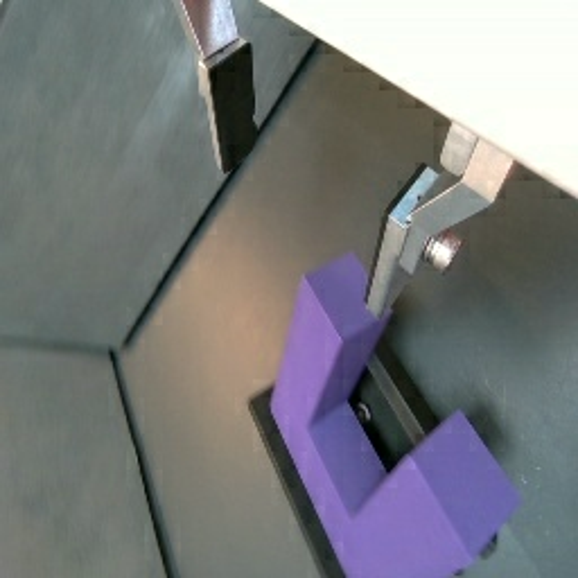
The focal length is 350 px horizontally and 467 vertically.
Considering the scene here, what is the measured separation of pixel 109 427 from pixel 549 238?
37.0 cm

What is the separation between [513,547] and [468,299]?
9.9 cm

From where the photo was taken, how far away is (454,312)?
8.19 inches

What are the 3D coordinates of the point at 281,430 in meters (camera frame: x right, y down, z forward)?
(-0.001, 0.067, 0.223)

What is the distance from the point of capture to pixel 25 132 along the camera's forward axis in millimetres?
312

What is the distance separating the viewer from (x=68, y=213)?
12.99 inches

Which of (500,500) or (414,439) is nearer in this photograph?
(500,500)

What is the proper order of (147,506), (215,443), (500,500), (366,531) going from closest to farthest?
1. (500,500)
2. (366,531)
3. (215,443)
4. (147,506)

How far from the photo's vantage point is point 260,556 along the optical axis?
254 mm

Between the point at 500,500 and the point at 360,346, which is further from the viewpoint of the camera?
the point at 360,346

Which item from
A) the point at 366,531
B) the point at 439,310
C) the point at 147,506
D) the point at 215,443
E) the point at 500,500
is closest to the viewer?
the point at 500,500

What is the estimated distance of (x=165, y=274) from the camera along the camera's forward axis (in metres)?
0.352

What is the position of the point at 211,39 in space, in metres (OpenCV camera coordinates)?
(-0.027, -0.071, 0.133)

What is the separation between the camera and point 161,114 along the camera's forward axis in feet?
0.991

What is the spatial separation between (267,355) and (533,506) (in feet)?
0.577

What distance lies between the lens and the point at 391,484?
0.136 metres

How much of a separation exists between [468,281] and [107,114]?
0.301 m

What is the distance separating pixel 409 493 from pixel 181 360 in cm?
24.2

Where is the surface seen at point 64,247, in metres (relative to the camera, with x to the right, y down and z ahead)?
(-0.212, -0.030, 0.339)

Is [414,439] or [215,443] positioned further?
[215,443]

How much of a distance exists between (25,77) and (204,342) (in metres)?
0.229

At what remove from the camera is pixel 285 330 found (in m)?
0.270

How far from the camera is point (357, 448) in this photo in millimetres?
191
